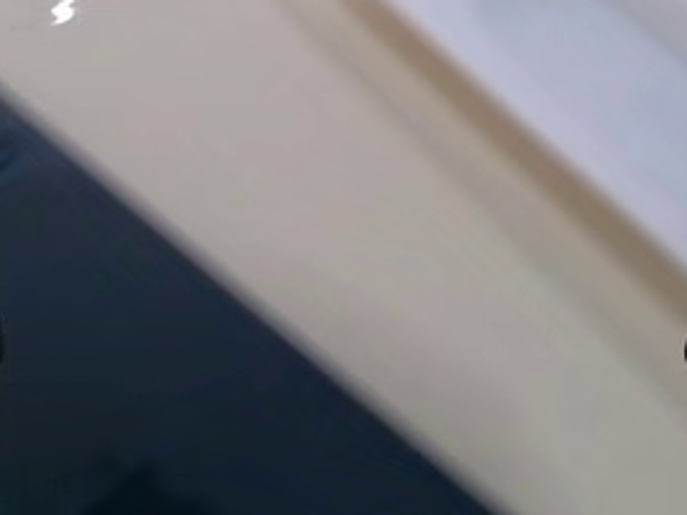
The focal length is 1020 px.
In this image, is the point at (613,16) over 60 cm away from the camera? No
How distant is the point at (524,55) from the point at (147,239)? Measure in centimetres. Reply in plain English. Roughly 10.5 cm.
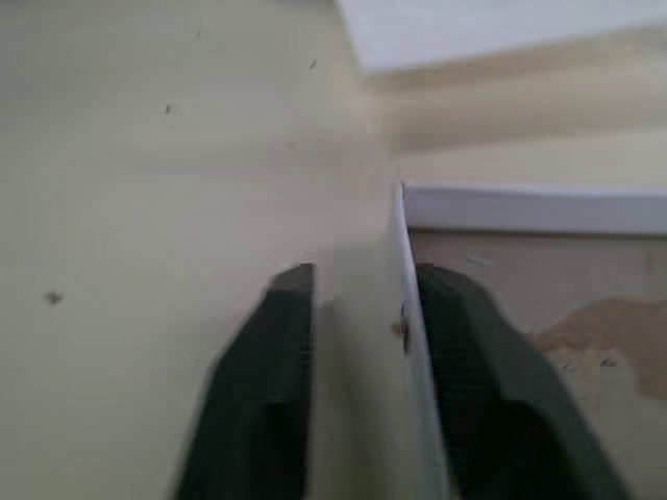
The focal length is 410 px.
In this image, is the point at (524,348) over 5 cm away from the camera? Yes
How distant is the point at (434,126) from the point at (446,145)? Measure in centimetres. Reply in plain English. Roughly 0.9 cm.
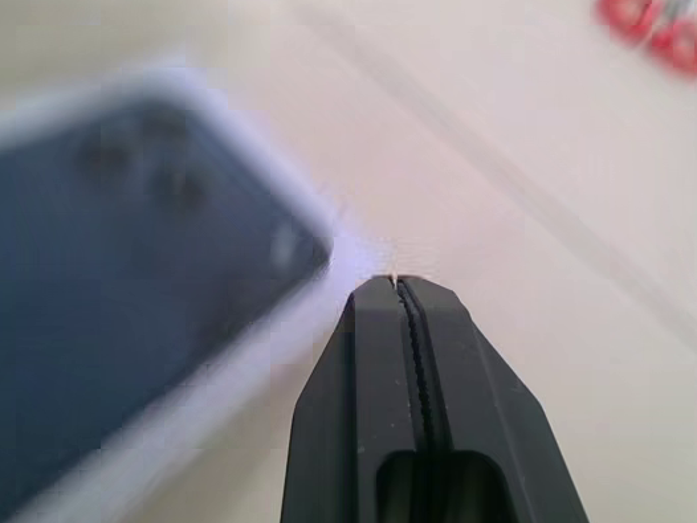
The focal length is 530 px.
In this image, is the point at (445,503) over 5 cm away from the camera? Yes
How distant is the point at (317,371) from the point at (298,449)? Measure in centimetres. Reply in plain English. Roughly 1.2 cm.
